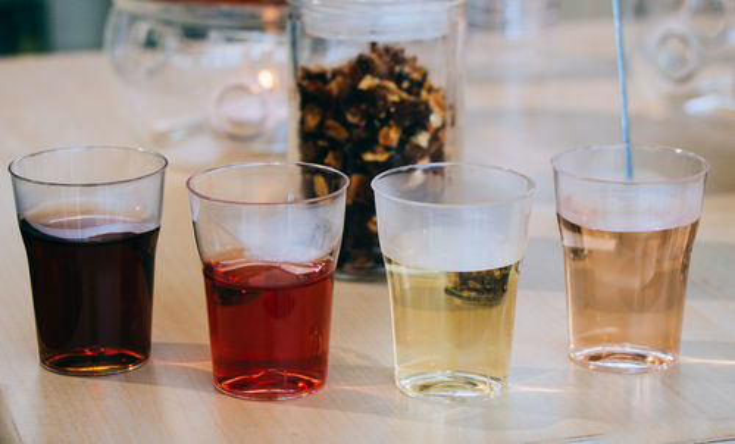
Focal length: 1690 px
Q1. What's your best estimate of how long the cup rim at (268, 163) is?
1) 1.3 inches 2) 2.2 inches
A1. 2) 2.2 inches

Q2. width of the pale yellow drink at (452, 328)?
1) 1.2 inches 2) 2.5 inches 3) 1.7 inches
A2. 3) 1.7 inches

Q3. What width must the gripper clear to close on the red drink at (269, 327)?
1) 1.9 inches 2) 1.2 inches
A3. 1) 1.9 inches

Q4. How far does the red drink at (269, 327) lie from the point of view of this shot?
1) 23.2 inches 2) 41.8 inches
A4. 1) 23.2 inches

Q5. Give your best guess for how wide the dark brown drink at (91, 291) is.
1) 2.6 inches 2) 1.1 inches 3) 1.7 inches
A5. 3) 1.7 inches

